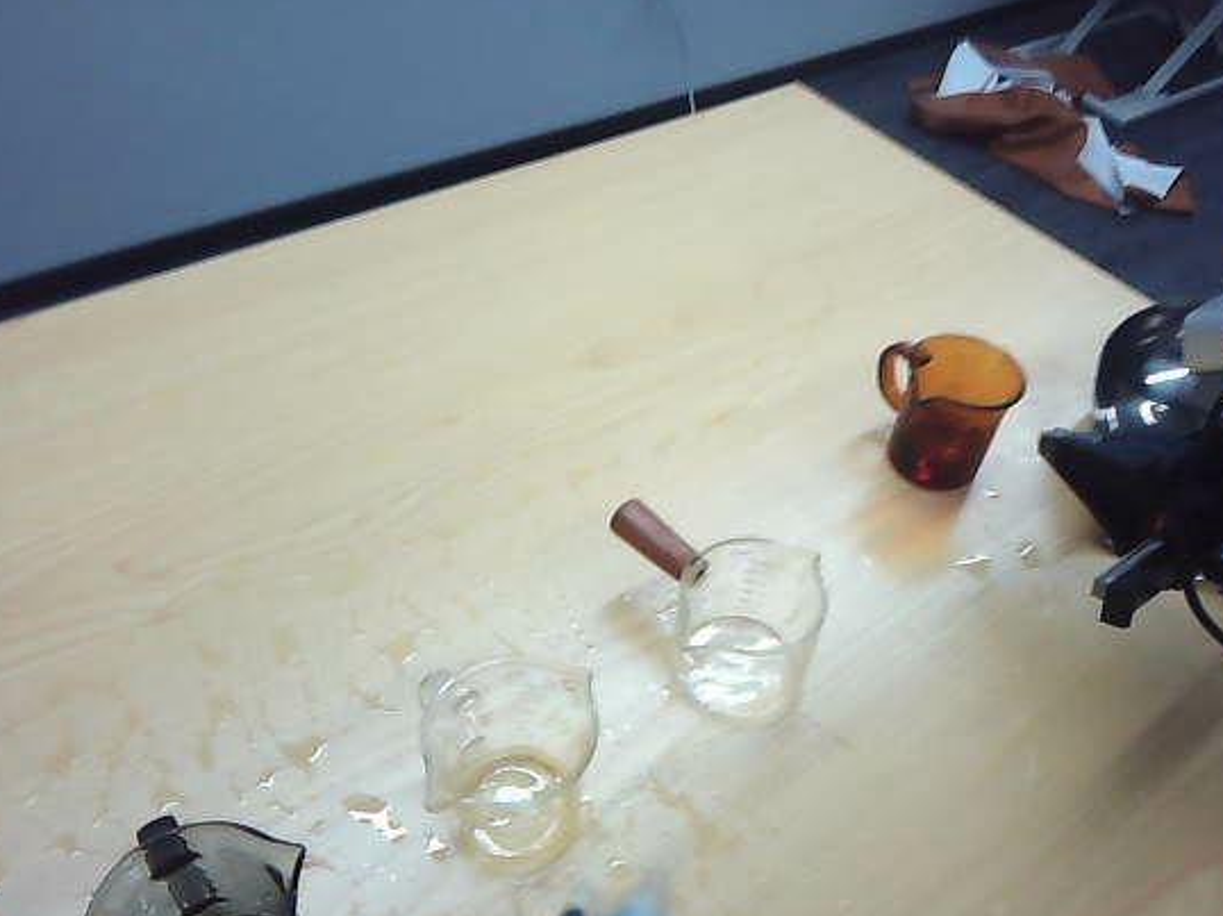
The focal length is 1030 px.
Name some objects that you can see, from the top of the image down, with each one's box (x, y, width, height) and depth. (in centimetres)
- brown cloth: [907, 43, 289, 171], 241.0 cm
- amber glass mug: [877, 334, 148, 155], 54.1 cm
- gray glass measuring cup: [612, 500, 215, 225], 47.6 cm

